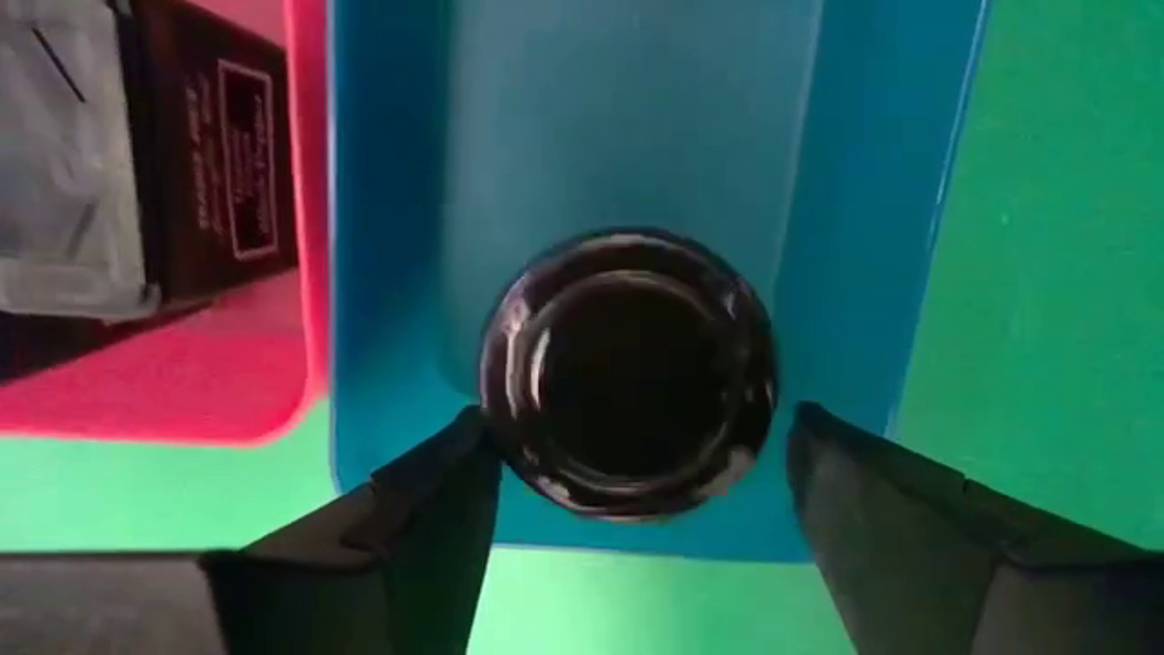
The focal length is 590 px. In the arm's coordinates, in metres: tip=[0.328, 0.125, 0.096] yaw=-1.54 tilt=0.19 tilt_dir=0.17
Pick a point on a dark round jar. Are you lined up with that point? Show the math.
Dark round jar: at (628, 372)
Where the gripper would land: (641, 436)
Error right in the picture ≈ -0.004 m
Error up in the picture ≈ 0.016 m
Picture right, in the arm's axes = (cos(yaw), sin(yaw)) = (cos(-1.54), sin(-1.54)) = (0.031, -1.000)
Picture up, in the arm's axes = (-sin(yaw), cos(yaw)) = (1.000, 0.031)
Move = error right × picture right + error up × picture up = -0.004 × (0.031, -1.000) + 0.016 × (1.000, 0.031) = (0.016, 0.004) m
New position = tip + move = (0.328, 0.125) + (0.016, 0.004) = (0.344, 0.129) m
Distance to move = √(0.016² + 0.004²) = 0.016 m
Lined up (within 0.02 m)? 0.016 < 0.02, so yes
